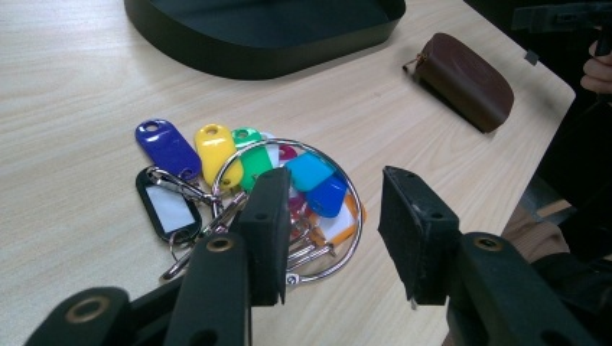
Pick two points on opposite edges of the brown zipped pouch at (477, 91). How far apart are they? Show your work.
Actual size ≈ 10.3 cm
Edge pixels: (423, 49), (508, 116)
Size in pixels = √((508 - 423)² + (116 - 49)²) = 108 px
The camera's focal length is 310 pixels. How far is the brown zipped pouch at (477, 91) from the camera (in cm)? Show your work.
Depth = focal length × actual size / size in pixels = 310 × 10.3 / 108 = 29.6 cm
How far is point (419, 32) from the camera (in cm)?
39.6
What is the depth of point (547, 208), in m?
1.325
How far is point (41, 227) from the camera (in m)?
0.135
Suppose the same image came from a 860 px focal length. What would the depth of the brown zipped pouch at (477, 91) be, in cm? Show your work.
Depth = focal length × actual size / size in pixels = 860 × 10.3 / 108 = 82.0 cm
